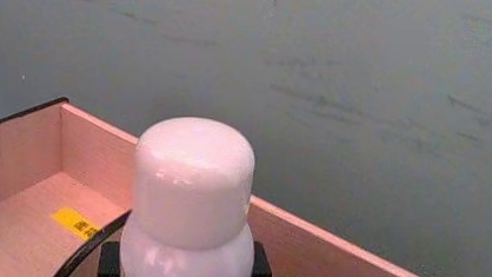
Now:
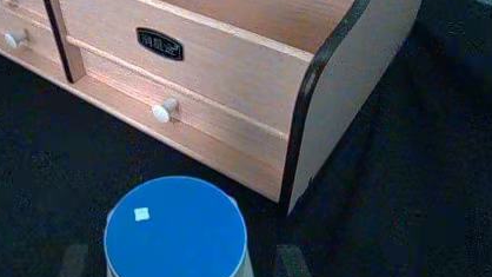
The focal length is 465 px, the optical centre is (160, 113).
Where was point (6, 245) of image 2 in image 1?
out of view
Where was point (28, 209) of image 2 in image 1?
out of view
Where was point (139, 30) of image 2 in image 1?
out of view
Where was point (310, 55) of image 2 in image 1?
out of view
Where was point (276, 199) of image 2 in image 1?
out of view
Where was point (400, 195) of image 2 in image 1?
out of view
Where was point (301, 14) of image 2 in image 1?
out of view
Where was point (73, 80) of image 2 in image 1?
out of view
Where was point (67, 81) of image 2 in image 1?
out of view
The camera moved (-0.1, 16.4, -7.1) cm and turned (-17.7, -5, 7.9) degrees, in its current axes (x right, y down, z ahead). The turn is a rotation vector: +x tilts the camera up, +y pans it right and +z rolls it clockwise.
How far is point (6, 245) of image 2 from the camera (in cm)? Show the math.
In image 1: out of view, so can't triangulate
Depth by eye ≈ 24.4 cm
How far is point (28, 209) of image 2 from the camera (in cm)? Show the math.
In image 1: out of view, so can't triangulate
Depth by eye ≈ 25.9 cm
